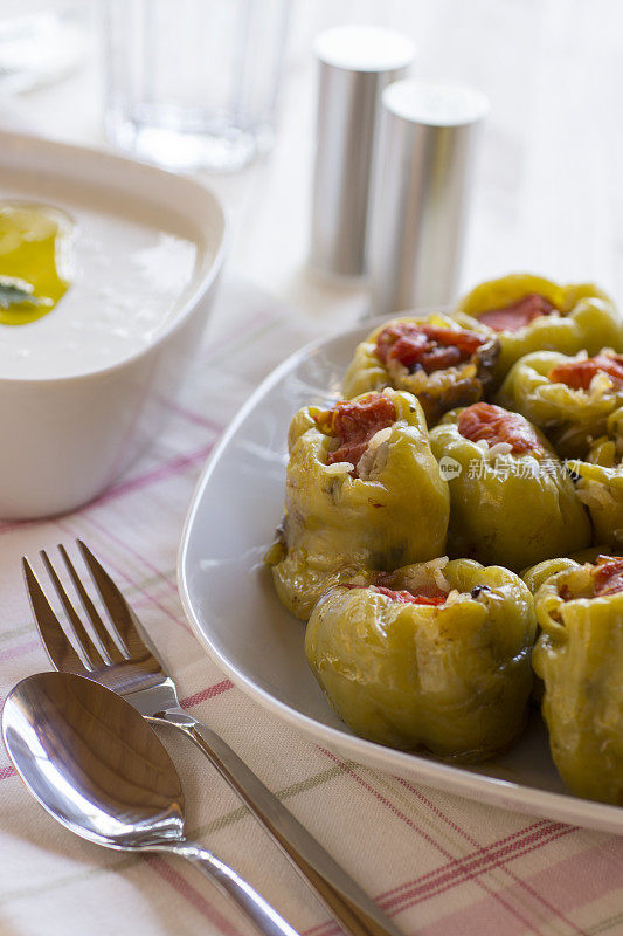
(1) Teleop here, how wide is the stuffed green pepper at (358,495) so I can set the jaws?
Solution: Measured across, the stuffed green pepper at (358,495) comes to 6.6 centimeters.
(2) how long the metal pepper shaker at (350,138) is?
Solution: From one end to the other, the metal pepper shaker at (350,138) is roughly 10.1 centimeters.
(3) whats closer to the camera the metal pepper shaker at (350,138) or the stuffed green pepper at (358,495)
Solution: Of the stuffed green pepper at (358,495) and the metal pepper shaker at (350,138), the one nearer the lens is the stuffed green pepper.
